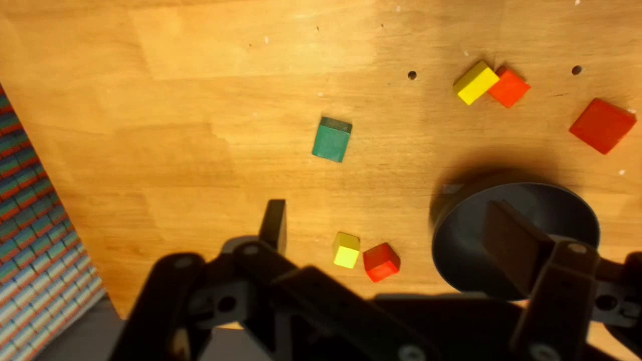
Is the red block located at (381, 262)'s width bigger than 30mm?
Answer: Yes
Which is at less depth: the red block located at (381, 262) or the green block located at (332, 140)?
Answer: The green block
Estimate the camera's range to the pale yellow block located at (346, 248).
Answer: 493mm
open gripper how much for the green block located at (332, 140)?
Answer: 37mm
